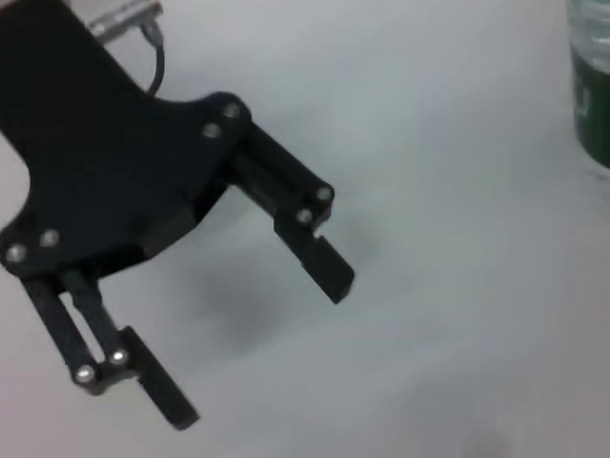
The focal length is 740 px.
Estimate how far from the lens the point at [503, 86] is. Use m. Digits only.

0.349

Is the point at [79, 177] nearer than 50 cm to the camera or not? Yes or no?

Yes

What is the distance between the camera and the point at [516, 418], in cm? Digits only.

26.5

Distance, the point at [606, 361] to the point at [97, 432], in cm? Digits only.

20.5

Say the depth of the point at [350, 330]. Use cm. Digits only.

30.6

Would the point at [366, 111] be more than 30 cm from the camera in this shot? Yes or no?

Yes

